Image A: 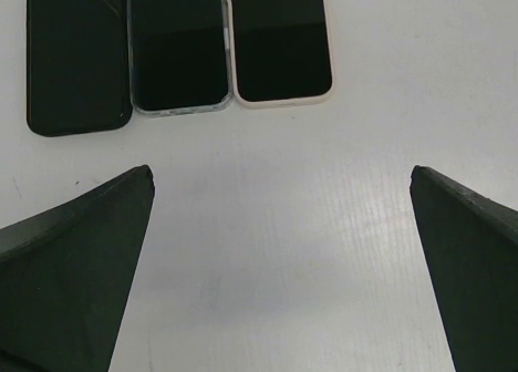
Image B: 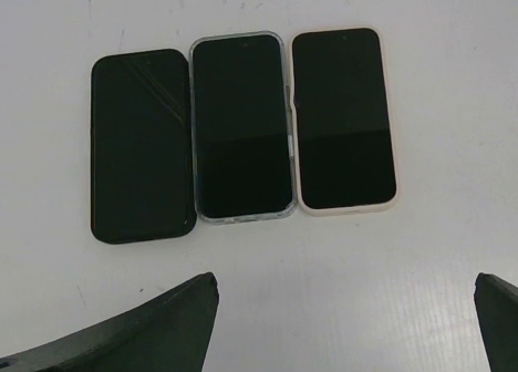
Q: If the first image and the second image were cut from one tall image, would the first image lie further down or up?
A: down
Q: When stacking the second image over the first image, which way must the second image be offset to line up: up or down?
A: up
